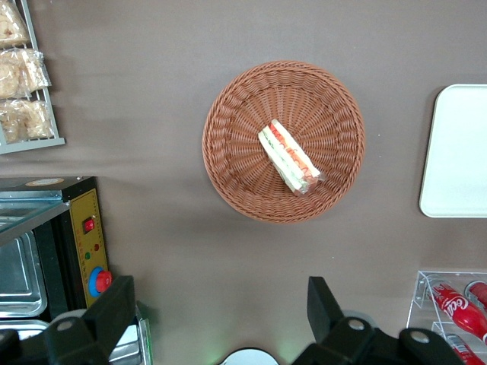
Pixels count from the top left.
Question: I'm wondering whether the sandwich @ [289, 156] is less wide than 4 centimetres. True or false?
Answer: false

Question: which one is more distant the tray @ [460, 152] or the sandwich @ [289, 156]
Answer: The tray, by depth.

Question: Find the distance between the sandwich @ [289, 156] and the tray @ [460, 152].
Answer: Roughly 367 millimetres in a straight line.

